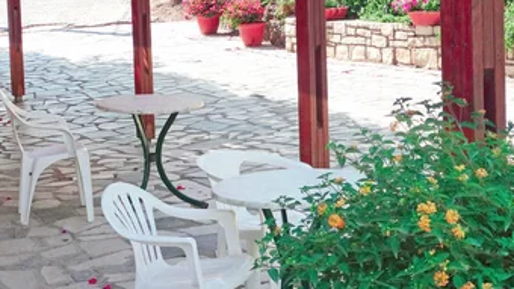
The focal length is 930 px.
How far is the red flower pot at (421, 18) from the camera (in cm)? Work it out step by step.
Opposite edges: (409, 18), (440, 18)
Actual size ~ 37.0 cm
Apparent size = 440 - 409 = 31 px
Distance = focal length * actual size / apparent size = 930 * 37.0 / 31 = 1110.0 cm
